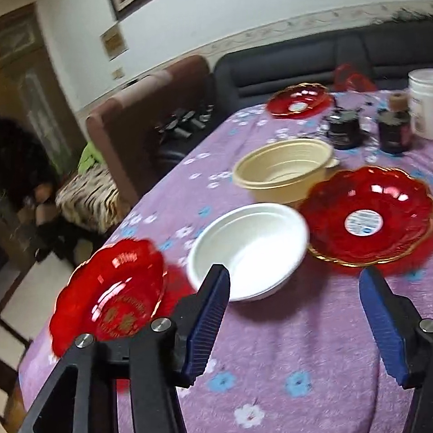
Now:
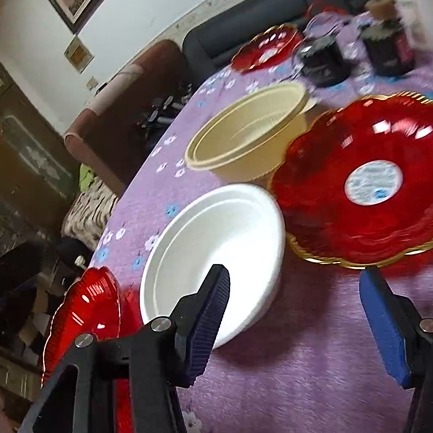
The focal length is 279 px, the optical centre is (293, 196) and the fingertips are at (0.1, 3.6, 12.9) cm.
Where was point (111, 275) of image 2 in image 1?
[152, 246]
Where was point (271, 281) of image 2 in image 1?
[293, 267]
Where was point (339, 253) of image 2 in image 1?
[337, 257]
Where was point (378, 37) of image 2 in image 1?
[389, 123]
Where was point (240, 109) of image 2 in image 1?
[278, 149]
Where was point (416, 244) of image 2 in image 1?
[383, 258]
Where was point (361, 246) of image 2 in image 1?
[350, 257]
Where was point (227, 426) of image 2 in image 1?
[238, 363]
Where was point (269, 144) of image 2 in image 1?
[300, 183]
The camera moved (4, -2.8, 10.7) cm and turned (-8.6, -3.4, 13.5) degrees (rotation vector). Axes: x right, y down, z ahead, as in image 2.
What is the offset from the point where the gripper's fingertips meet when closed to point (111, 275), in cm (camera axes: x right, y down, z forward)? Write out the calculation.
In image 1: (152, 246)
Lens distortion: too large to triangulate
Depth by eye ≈ 22.4 cm
Right of the camera ≈ -18.0 cm
Down from the camera ≈ 7.7 cm
Offset = (right, down, depth) − fingertips = (-18.0, 7.7, 22.4) − (0.1, 3.6, 12.9) = (-18.1, 4.1, 9.5) cm
Between the fingers? no
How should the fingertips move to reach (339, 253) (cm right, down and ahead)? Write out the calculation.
In image 1: (337, 257)
Lens distortion: small
Corrected for the turn = (337, 257) rotated by (8.6, 3.4, -13.5) degrees = (361, 201)
Shift in y = 201 − 253 = -52 px
Pixels from centre = 201 − 196 = 5 px
Depth = (focal length × move down − pixels from centre × move ahead) ÷ shift = (279 × (-2.8) − 5 × 10.7) ÷ (-52) = (-781.2 − 53.5) ÷ (-52) = -834.7 ÷ (-52) = 16.1 cm
Right of the camera = (x − centre x) × depth ÷ focal length = (339 − 293) × 16.1 ÷ 279 = 2.7 cm
Down from the camera = (y − centre y) × depth ÷ focal length = (253 − 196) × 16.1 ÷ 279 = 3.3 cm
Offset = (right, down, depth) − fingertips = (2.7, 3.3, 16.1) − (0.1, 3.6, 12.9) = (2.6, -0.3, 3.2) cm
Between the fingers? no
